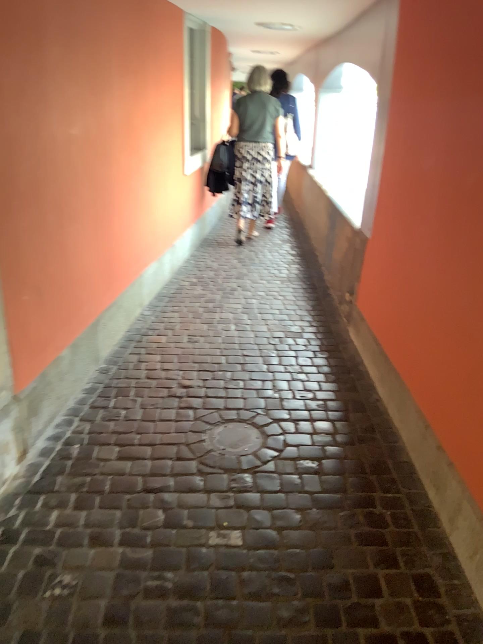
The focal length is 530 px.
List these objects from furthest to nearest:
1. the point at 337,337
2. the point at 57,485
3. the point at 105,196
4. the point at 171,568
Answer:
1. the point at 337,337
2. the point at 105,196
3. the point at 57,485
4. the point at 171,568

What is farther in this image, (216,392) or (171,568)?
(216,392)

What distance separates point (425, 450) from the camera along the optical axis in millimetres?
2062

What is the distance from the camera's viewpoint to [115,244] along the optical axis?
3.24 metres

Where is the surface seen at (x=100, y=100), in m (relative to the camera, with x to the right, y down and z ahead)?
(-0.73, -1.11, 2.77)

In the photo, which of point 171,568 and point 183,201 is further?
point 183,201

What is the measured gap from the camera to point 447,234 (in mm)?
1964

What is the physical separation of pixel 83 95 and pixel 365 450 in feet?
6.90

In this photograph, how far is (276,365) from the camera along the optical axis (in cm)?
302

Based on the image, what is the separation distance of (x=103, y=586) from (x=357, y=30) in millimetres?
3464

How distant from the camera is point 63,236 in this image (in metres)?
2.47

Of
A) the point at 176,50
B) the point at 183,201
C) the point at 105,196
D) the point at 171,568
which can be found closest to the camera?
the point at 171,568

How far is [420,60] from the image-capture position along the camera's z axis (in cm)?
226

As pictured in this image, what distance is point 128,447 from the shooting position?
230cm

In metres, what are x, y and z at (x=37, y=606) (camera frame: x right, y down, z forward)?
(-0.61, 0.88, 1.60)

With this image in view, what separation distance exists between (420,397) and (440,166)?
908mm

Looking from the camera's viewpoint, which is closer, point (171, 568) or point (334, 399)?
point (171, 568)

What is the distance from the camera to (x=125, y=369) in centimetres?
292

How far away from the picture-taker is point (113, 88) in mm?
2938

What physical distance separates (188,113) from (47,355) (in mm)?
3178

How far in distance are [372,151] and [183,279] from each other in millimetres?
1875

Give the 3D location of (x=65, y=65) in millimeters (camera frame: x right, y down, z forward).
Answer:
(-768, -1094, 2338)

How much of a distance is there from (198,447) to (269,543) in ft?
1.92
